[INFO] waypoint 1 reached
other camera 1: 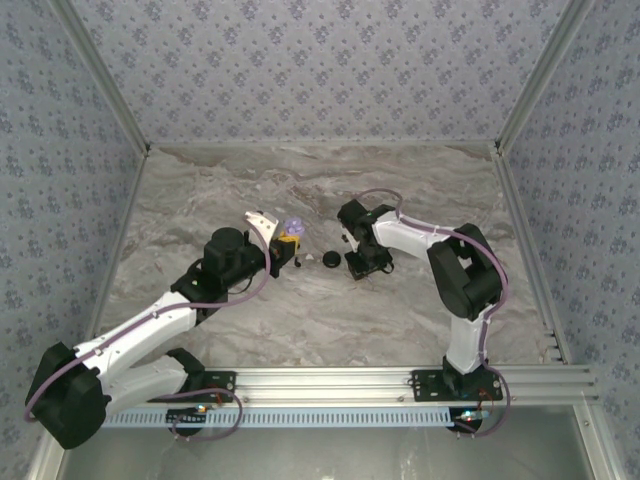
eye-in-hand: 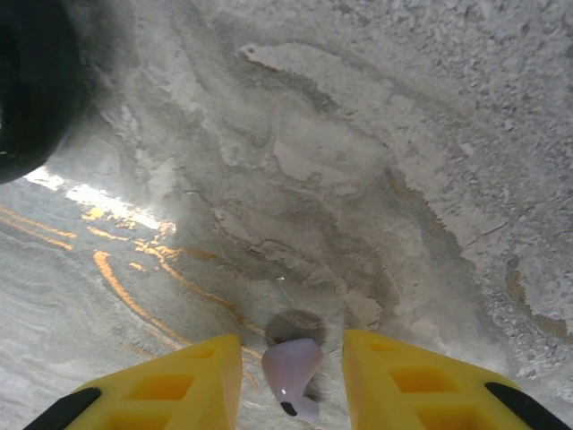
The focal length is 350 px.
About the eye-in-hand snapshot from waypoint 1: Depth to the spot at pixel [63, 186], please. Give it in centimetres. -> 8.0cm
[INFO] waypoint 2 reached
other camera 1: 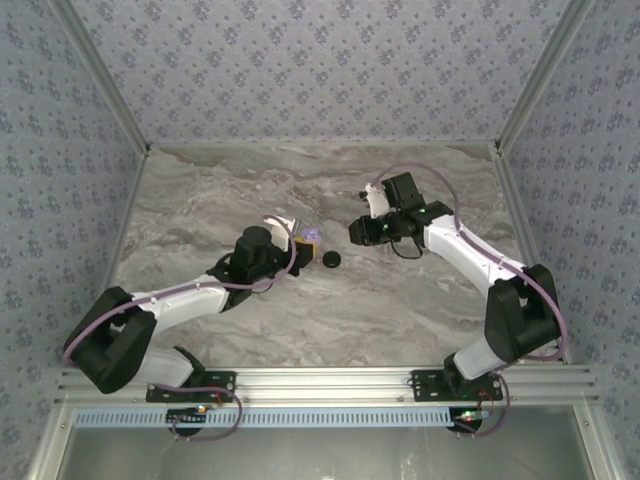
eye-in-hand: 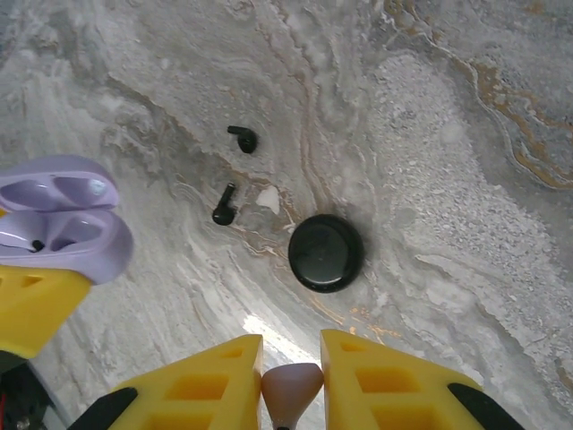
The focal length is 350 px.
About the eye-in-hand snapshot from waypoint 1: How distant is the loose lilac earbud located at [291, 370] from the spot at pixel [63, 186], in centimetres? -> 7.2cm
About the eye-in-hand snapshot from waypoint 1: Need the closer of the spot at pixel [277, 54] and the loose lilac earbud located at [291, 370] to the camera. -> The spot at pixel [277, 54]
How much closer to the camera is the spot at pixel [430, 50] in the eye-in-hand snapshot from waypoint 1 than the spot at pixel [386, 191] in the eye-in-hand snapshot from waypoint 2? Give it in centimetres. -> 14.7cm
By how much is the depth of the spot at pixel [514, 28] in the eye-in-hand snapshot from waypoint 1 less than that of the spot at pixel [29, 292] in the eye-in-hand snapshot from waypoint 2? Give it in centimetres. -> 5.5cm
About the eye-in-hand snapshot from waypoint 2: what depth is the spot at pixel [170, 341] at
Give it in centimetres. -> 29.5cm
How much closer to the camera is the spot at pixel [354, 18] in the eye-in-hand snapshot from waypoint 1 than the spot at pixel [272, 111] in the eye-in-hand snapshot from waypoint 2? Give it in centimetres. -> 19.6cm
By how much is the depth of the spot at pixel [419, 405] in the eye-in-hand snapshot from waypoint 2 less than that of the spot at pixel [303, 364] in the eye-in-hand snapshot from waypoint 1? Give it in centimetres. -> 3.4cm
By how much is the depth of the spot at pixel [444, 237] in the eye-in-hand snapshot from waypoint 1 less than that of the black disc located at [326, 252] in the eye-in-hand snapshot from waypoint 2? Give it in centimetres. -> 12.7cm
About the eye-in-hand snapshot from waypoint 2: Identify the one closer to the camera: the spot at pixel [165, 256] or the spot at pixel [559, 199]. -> The spot at pixel [559, 199]
